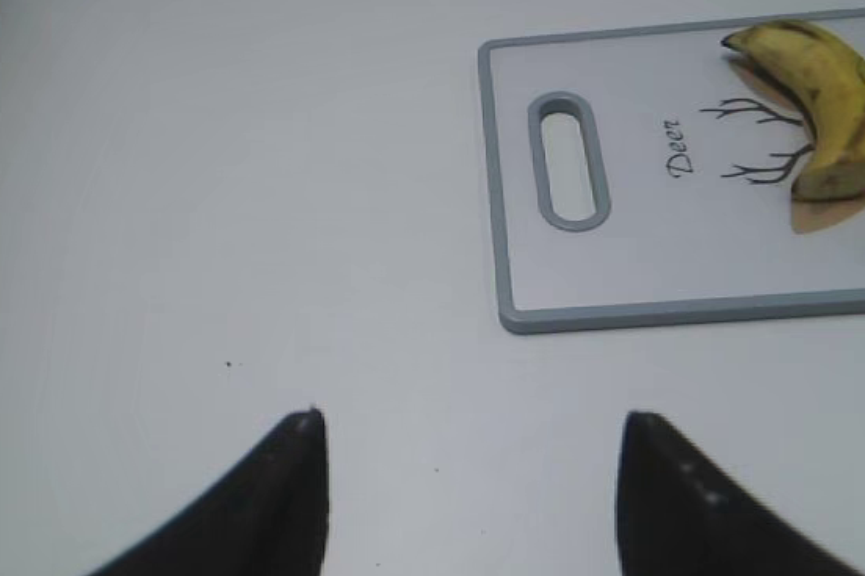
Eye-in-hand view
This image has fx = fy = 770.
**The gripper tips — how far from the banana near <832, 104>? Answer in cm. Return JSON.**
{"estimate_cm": 37.7}

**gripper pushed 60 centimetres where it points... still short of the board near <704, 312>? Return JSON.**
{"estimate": false}

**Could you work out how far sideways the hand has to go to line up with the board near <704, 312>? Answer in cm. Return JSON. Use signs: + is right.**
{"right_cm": 11.8}

